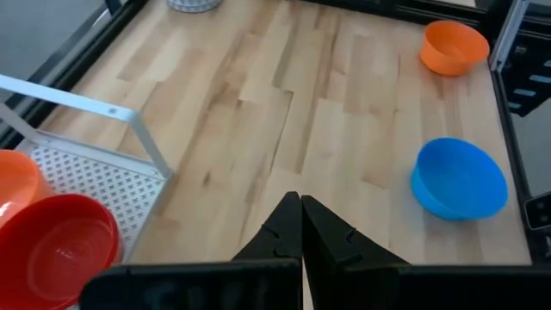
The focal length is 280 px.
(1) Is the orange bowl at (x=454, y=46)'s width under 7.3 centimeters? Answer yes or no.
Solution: No.
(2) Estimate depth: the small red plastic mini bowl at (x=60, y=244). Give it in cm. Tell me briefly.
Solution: Approximately 32.4 centimeters.
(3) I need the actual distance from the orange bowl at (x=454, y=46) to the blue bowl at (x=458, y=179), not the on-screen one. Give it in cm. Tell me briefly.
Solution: approx 31.2 centimeters
